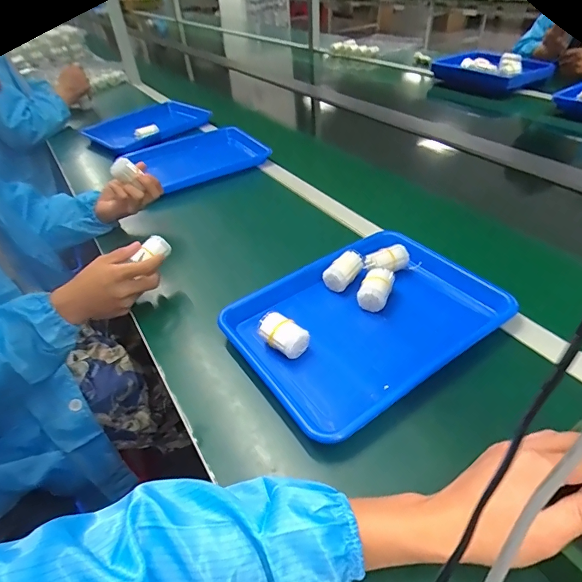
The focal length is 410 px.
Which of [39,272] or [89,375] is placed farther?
[39,272]

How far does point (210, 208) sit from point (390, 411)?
2.271ft

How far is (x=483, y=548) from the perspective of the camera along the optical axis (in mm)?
287

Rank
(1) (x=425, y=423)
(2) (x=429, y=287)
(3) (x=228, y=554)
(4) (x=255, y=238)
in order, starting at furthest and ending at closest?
1. (4) (x=255, y=238)
2. (2) (x=429, y=287)
3. (1) (x=425, y=423)
4. (3) (x=228, y=554)

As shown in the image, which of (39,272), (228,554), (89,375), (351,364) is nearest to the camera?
(228,554)

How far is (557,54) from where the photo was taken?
1360mm

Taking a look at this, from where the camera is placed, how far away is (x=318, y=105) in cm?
242.1

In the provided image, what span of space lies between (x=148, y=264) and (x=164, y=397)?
298mm

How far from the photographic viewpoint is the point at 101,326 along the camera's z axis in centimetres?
85.2

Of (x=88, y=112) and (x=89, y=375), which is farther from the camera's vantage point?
(x=88, y=112)

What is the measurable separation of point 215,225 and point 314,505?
808 mm

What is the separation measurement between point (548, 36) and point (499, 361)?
4.725ft

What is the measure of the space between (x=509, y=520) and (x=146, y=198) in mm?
712

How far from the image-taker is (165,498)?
0.322 m

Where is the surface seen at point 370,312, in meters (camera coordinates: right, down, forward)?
(0.111, 0.029, 0.563)

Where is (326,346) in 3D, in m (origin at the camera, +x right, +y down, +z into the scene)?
(0.046, 0.074, 0.535)

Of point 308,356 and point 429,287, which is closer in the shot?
point 308,356

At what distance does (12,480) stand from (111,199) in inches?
20.45

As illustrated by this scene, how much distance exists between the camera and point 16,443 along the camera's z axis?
0.658m

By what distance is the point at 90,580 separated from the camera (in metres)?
0.251

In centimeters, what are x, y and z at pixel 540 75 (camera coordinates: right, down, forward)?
(83.0, -71.6, 135.3)

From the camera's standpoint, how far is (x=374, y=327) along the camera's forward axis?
552 millimetres

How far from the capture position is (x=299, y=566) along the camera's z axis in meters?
0.284
